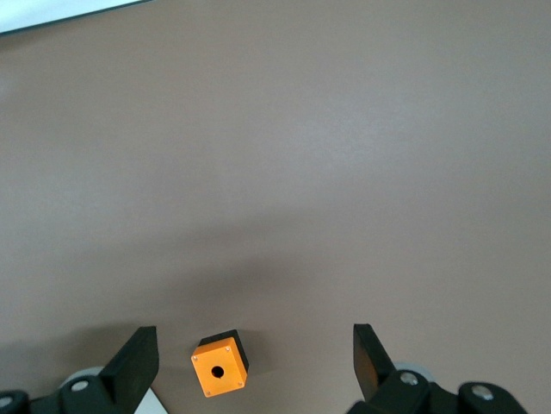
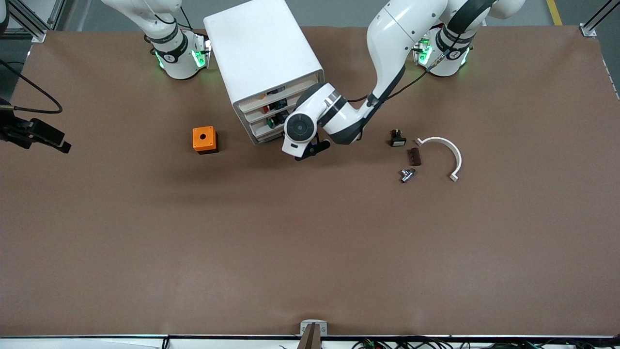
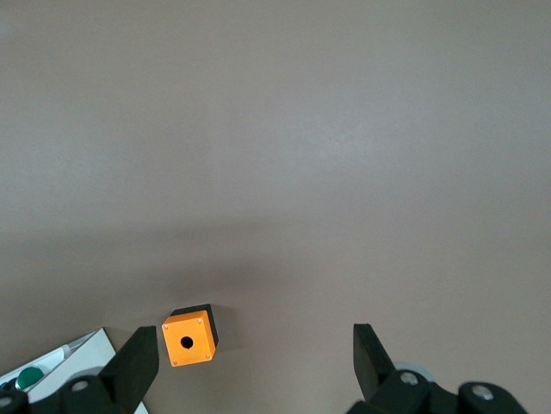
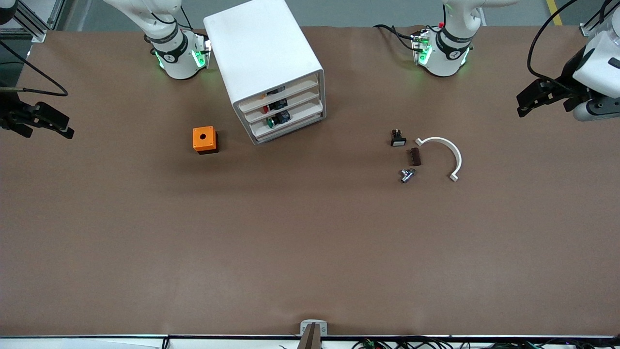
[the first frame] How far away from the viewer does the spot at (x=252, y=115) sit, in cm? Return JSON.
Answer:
{"answer_cm": 57.7}
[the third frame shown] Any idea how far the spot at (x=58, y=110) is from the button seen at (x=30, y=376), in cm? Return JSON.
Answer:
{"answer_cm": 46.3}
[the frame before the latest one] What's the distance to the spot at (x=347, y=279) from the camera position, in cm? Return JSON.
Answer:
{"answer_cm": 61.3}
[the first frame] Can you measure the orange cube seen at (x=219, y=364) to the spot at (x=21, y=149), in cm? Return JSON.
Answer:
{"answer_cm": 53.0}
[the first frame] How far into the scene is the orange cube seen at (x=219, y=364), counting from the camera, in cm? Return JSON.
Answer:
{"answer_cm": 57.0}
